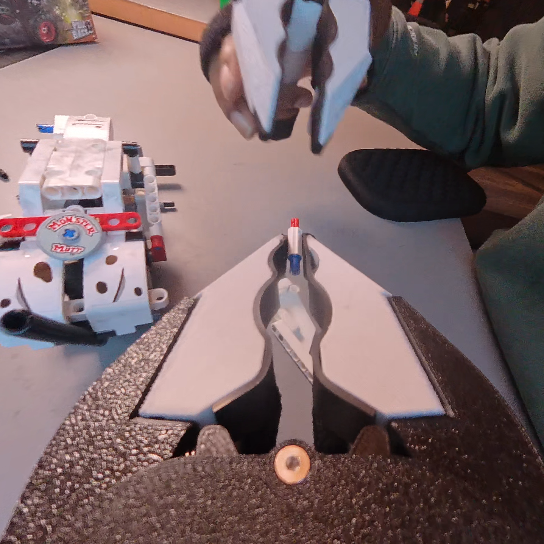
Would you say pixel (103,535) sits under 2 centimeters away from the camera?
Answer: no
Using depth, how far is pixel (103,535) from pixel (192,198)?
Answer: 27.8 centimeters
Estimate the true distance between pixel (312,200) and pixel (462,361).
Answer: 27.1 centimeters
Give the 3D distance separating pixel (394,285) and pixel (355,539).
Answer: 23.9 centimeters
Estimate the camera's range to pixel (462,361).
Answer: 7.1 centimeters
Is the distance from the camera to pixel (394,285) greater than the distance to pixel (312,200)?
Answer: no
